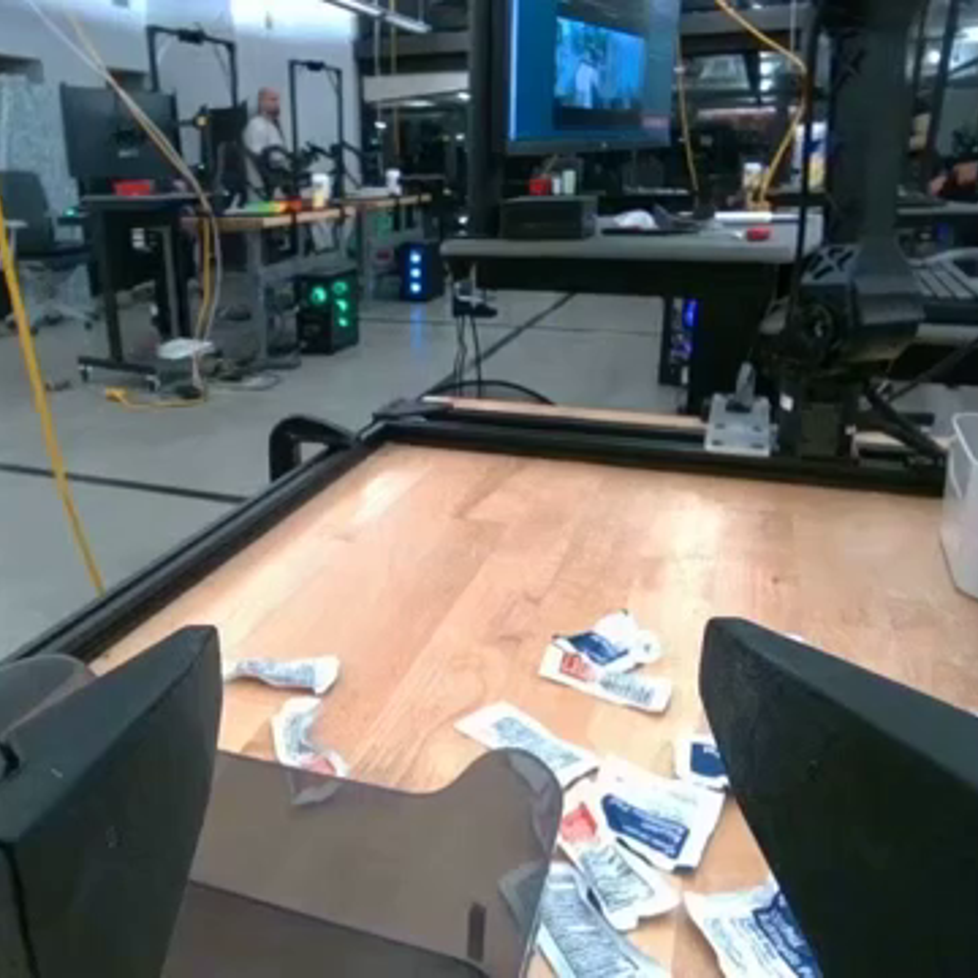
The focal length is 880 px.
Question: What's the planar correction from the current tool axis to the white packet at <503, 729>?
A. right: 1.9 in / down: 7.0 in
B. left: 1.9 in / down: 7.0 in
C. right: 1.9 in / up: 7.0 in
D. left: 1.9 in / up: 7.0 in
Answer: A

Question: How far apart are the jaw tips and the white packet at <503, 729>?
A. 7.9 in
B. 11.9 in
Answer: B

